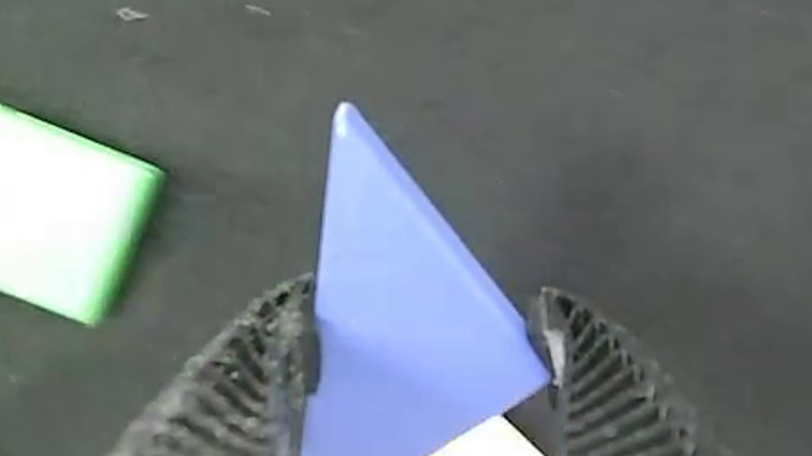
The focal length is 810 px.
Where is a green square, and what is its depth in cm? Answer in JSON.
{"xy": [42, 211], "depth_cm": 16.4}
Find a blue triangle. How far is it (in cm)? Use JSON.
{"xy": [389, 238], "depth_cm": 11.5}
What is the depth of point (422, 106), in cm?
17.6
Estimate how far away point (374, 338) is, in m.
0.120
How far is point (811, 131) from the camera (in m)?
0.183
